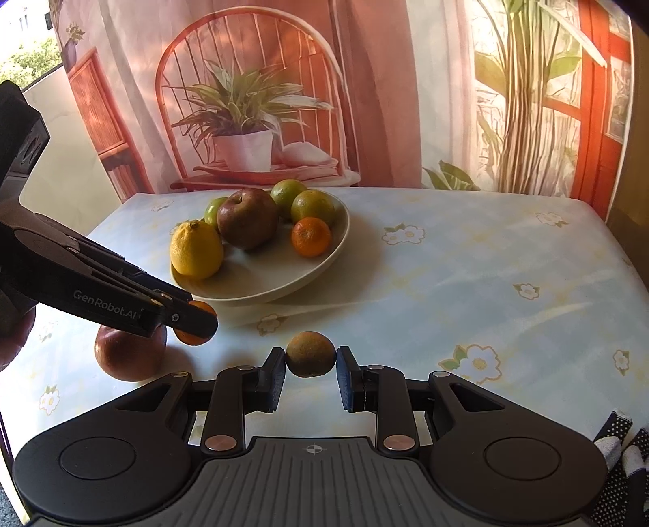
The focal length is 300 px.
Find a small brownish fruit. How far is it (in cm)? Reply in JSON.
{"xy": [310, 354], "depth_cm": 13.5}
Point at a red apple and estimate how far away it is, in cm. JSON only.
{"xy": [130, 355], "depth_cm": 19.5}
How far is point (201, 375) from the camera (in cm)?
22.4
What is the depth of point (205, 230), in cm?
27.4
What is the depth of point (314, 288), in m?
0.272
